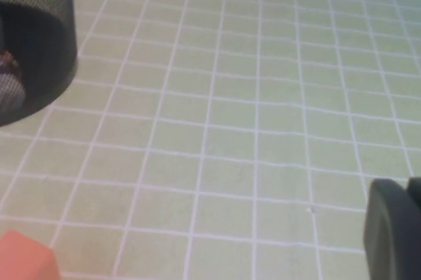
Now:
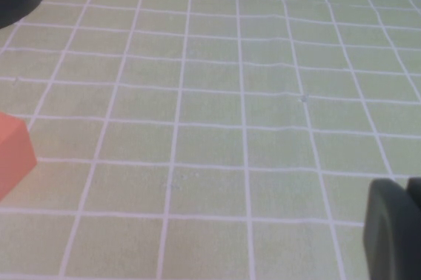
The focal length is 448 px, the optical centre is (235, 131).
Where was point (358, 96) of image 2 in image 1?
hidden
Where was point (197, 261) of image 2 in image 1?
out of view
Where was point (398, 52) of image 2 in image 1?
hidden
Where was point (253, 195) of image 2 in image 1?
out of view
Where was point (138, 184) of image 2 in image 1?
out of view
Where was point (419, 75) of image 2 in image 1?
out of view
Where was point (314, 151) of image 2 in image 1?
out of view
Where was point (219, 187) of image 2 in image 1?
out of view
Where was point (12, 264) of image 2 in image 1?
out of view
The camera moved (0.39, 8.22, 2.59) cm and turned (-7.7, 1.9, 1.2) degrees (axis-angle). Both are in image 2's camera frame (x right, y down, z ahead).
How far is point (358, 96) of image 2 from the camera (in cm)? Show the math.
Same point in image 1: hidden, so can't triangulate
Estimated depth ≈ 35.3 cm
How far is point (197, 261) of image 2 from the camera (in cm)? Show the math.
Same point in image 1: out of view, so can't triangulate
Estimated depth ≈ 23.2 cm
